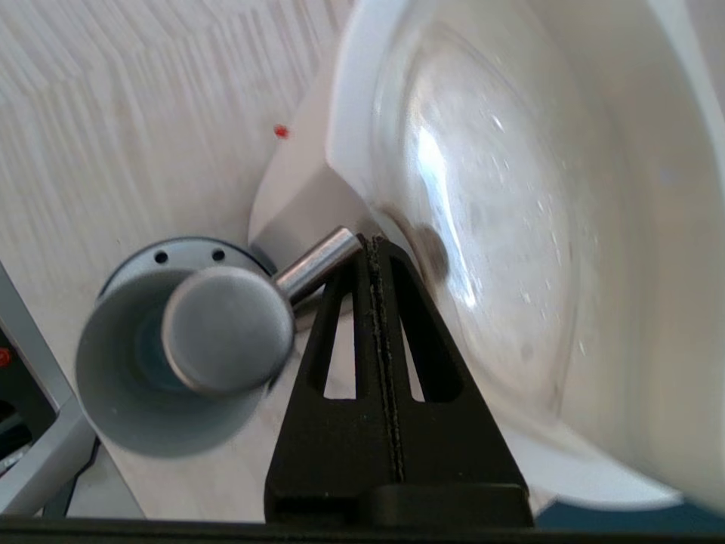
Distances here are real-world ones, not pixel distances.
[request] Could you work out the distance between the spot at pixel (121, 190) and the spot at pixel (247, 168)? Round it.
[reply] 9 centimetres
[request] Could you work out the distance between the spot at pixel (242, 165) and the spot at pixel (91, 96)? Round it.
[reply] 11 centimetres
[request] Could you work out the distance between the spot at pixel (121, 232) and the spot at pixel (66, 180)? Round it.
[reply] 5 centimetres
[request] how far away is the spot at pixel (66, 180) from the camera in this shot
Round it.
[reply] 30 centimetres
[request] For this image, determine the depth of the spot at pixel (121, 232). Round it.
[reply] 31 centimetres
